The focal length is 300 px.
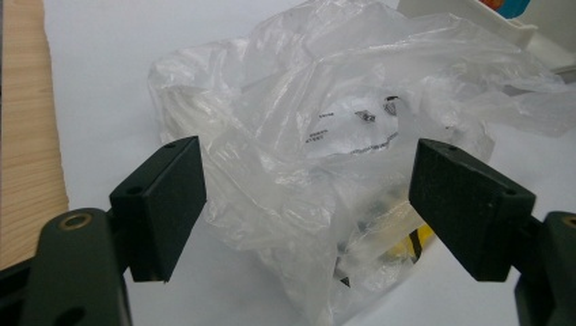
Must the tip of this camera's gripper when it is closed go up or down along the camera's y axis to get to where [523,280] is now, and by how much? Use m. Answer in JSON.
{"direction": "down", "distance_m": 0.026}

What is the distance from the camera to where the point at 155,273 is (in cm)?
7.7

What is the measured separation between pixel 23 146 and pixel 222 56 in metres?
0.170

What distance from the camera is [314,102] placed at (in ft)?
0.644

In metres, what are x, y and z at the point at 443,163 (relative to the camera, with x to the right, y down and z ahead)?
(0.048, 0.000, 0.090)

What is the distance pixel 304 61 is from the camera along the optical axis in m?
0.212

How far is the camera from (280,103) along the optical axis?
191 millimetres

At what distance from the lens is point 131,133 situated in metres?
0.235

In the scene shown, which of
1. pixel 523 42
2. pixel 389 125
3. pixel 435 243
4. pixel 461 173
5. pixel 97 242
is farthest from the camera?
pixel 523 42

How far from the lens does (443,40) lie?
24.1cm

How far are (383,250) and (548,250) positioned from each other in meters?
0.112

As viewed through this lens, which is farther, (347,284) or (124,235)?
(347,284)

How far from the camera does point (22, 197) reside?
204 mm

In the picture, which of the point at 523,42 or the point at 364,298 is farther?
the point at 523,42

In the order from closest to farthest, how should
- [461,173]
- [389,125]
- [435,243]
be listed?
[461,173], [435,243], [389,125]

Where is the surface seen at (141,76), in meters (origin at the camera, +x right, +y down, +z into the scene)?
(-0.138, -0.082, 0.277)

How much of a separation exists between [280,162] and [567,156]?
34.9 centimetres

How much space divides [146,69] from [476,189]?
0.294 m

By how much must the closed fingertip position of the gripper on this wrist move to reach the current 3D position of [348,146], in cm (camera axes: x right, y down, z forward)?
(4.3, -1.7, 14.6)

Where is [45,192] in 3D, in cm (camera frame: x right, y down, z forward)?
(-17.3, 2.1, 20.8)

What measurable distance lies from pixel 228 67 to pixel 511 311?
0.275m

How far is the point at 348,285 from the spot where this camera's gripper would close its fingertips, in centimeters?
10.2

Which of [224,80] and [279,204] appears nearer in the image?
[279,204]

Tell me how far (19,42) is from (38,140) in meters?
0.145

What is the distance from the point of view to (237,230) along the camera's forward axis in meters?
0.135

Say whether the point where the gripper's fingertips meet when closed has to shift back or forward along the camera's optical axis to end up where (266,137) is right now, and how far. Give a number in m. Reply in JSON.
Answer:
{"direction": "forward", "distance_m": 0.066}

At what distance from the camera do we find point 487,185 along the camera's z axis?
0.246 ft
